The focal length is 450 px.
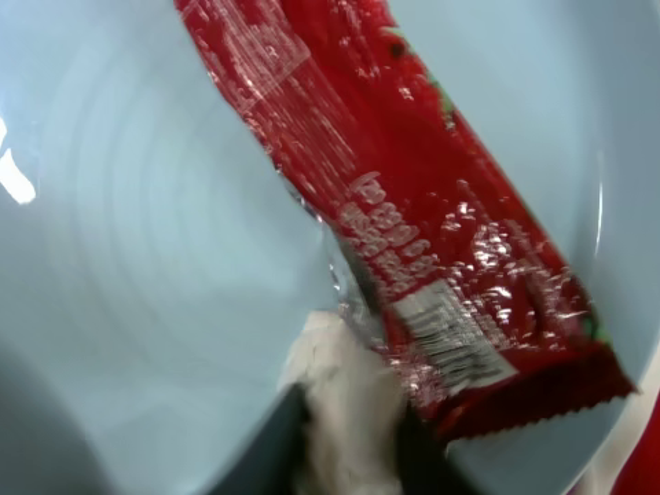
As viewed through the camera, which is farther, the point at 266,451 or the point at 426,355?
the point at 426,355

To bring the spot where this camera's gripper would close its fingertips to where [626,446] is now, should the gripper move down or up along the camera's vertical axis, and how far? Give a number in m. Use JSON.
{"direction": "down", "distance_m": 0.025}

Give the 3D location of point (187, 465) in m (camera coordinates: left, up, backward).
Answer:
(0.033, -0.051, -0.105)

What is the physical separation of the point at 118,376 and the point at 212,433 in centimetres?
2.5

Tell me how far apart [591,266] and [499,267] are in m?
0.045

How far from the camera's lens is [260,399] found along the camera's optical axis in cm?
10.8

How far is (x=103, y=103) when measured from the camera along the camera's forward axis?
0.095m

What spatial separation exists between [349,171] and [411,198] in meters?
0.014

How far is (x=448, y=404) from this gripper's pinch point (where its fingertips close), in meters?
0.023

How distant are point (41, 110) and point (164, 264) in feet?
0.129

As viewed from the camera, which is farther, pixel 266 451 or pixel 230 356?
pixel 230 356

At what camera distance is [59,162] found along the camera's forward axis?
0.310 feet

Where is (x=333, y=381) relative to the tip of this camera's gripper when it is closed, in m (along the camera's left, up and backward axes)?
(0.003, 0.006, 0.002)

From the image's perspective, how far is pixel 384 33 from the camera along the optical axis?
8.7 centimetres

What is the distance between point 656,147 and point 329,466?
0.112 m

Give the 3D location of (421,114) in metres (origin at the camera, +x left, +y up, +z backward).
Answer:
(-0.018, 0.027, -0.089)

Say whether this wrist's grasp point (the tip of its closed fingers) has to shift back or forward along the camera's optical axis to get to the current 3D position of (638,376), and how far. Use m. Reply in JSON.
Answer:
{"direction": "forward", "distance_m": 0.025}

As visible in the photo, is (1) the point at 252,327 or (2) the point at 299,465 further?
(1) the point at 252,327

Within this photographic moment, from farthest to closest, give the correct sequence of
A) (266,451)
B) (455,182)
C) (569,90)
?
(569,90), (455,182), (266,451)

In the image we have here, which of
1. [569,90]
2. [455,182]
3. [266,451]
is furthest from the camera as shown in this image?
[569,90]

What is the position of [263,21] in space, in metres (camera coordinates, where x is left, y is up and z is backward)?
(0.013, 0.045, -0.089)

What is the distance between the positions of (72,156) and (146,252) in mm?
25

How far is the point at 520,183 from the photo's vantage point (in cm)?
11.8

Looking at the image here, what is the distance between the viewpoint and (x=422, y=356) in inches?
3.72

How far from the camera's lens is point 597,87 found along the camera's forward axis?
114 mm

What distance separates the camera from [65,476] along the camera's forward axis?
0.322ft

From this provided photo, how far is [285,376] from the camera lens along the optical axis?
0.347ft
